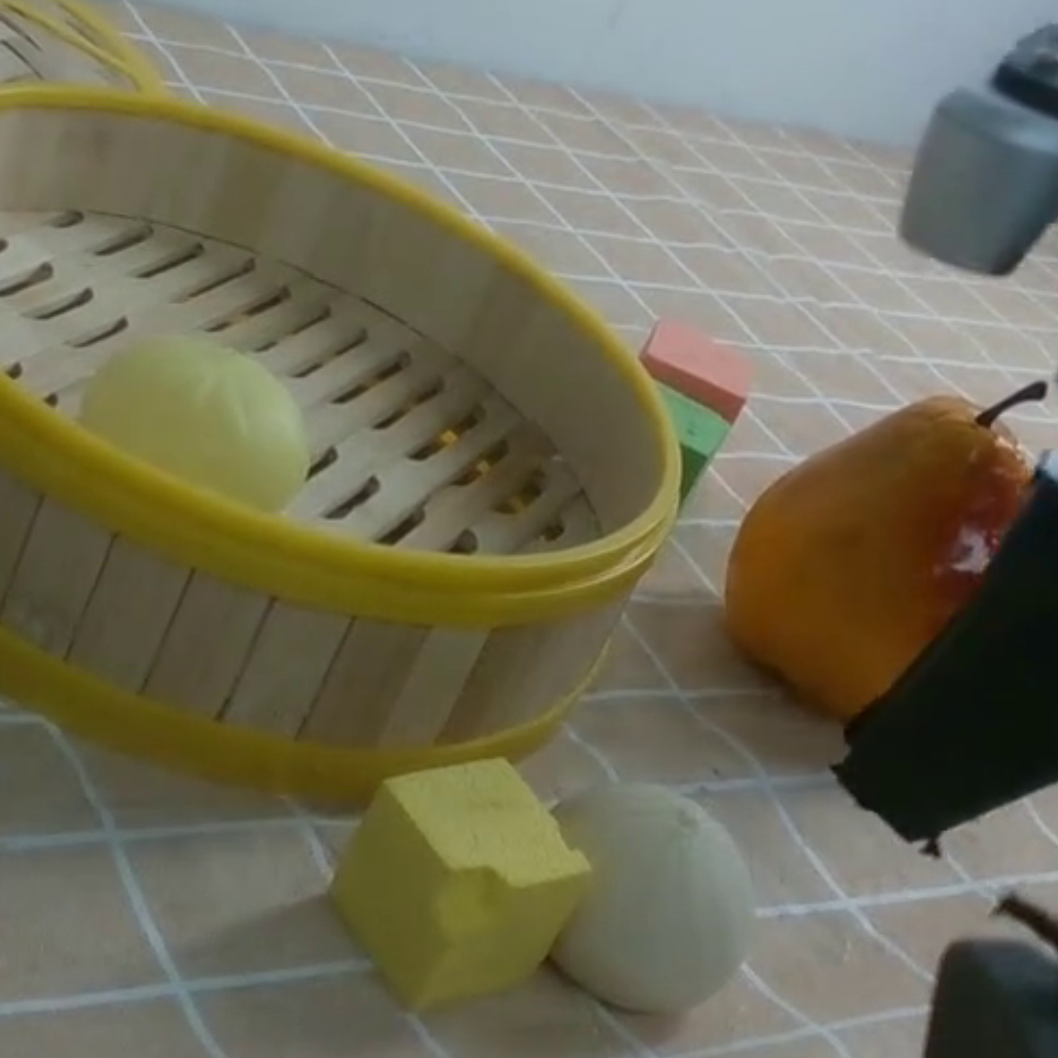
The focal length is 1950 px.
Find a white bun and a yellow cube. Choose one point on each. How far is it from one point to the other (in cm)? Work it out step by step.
White bun: at (660, 896), depth ≈ 40.0 cm
Yellow cube: at (458, 876), depth ≈ 38.9 cm
Difference across the image ≈ 4.2 cm
Depth difference = 40.0 - 38.9 = 1.1 cm
Straight-line distance = √(difference across the image² + depth difference²) = √(4.2² + 1.1²) = 4.3 cm
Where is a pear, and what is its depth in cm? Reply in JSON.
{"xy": [866, 547], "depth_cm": 52.4}
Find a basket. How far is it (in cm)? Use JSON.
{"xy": [246, 540], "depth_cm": 40.1}
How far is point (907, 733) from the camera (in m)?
0.391
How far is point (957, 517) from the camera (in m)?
0.521
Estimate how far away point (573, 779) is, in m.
0.487
